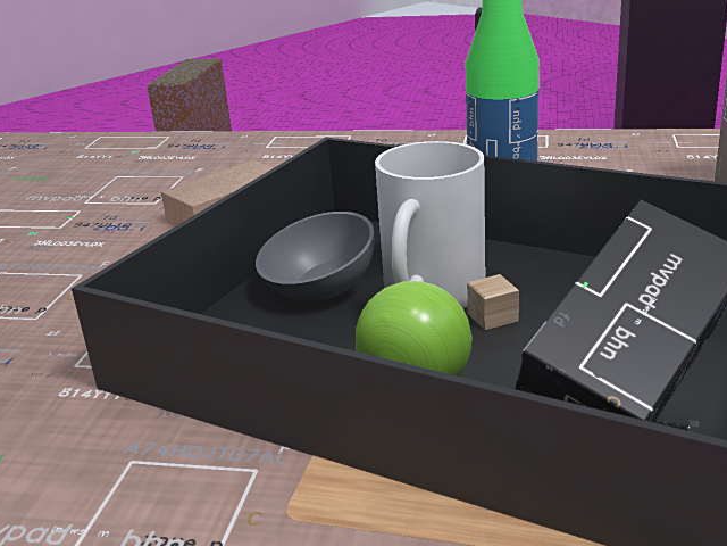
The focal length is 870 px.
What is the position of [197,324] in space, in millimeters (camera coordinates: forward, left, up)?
(493, 94, -29)

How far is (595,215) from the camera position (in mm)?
664

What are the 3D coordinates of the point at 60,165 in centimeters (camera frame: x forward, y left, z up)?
(98.1, 34.0, 12.1)

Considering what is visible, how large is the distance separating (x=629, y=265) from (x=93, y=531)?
31.1 cm

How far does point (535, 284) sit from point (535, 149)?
0.454 ft

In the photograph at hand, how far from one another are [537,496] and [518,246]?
0.32 metres

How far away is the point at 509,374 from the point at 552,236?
0.602 feet

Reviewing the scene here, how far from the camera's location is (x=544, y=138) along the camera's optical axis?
0.95 metres

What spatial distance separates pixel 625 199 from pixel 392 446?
30.0cm

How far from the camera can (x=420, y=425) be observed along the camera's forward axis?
44.1cm

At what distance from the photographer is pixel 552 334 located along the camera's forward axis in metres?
0.42

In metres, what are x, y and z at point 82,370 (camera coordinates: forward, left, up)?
(0.594, 0.191, -0.066)

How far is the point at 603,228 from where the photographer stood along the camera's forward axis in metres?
0.67

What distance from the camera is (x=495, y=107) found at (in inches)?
27.35

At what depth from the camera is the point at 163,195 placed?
2.612ft

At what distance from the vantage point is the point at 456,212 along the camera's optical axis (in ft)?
1.93

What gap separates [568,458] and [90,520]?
25.1cm

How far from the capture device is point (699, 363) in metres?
0.54
